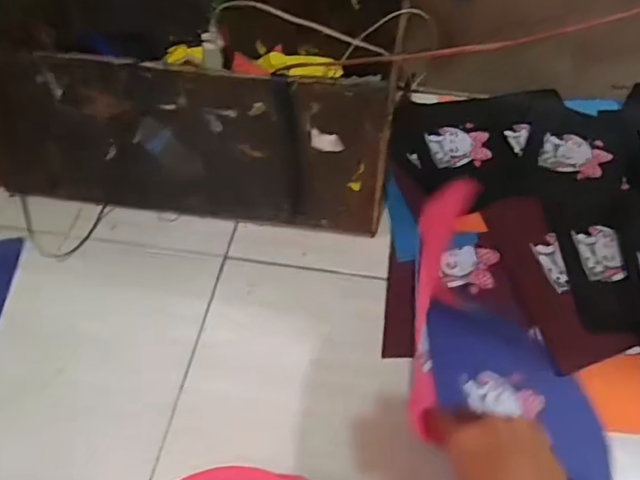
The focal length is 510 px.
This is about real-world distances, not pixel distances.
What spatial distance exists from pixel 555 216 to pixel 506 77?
0.254 metres

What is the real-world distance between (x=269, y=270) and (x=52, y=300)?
0.268 m

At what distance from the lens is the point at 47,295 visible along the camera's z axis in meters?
0.615

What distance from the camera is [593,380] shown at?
55.5 cm

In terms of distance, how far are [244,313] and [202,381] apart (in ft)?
0.308

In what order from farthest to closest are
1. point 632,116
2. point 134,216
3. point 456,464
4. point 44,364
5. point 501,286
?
point 632,116, point 134,216, point 501,286, point 44,364, point 456,464

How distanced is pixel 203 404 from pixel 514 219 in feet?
1.516

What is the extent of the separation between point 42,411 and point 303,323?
1.005 ft

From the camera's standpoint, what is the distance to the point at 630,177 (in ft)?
2.421

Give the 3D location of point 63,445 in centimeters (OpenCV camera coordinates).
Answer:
(-27.7, 22.3, 54.3)

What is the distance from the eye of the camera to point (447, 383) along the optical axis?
0.563 meters

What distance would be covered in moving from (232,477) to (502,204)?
1.601 feet

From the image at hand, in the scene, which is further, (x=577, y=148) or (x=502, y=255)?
(x=577, y=148)

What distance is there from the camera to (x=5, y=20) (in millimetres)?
697

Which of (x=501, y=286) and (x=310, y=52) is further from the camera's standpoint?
(x=310, y=52)

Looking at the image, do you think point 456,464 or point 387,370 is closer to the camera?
point 456,464

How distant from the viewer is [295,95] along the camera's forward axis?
54.7 cm

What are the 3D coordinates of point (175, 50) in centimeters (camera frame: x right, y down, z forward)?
(-22.1, -29.0, 77.7)

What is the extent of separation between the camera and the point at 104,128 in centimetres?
62.8

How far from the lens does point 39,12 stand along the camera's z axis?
72.2 cm

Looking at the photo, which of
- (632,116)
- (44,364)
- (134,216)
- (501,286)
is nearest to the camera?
(44,364)

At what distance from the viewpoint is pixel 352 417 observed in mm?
563

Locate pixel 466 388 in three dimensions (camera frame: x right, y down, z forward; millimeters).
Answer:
(151, 153, 532)
